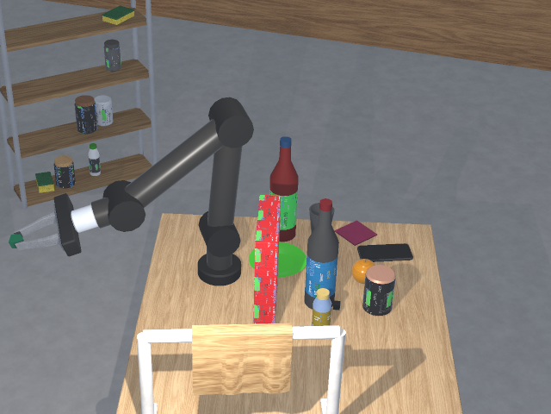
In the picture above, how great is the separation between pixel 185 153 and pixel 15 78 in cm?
296.0

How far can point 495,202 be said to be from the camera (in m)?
4.21

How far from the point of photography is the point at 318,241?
2383mm

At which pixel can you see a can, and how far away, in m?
(379,290), 2.427 m

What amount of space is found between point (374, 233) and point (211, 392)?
88.2cm

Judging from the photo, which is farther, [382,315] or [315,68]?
[315,68]

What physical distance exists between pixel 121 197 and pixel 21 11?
373.3 centimetres

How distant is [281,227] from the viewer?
8.860 ft

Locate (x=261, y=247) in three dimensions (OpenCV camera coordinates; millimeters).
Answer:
(-32, 93, 2264)

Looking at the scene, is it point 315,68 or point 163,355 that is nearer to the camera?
point 163,355

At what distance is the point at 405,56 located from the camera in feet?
17.63

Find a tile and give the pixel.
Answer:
[355, 233]

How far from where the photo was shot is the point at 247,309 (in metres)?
2.49

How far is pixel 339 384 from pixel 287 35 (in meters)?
3.72

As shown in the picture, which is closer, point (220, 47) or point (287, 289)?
point (287, 289)

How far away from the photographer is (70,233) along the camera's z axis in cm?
231.5

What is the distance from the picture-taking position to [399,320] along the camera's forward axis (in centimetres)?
246.7

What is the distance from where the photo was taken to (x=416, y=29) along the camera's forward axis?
5352mm

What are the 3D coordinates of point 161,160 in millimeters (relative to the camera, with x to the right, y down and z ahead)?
(-270, -109, 2352)
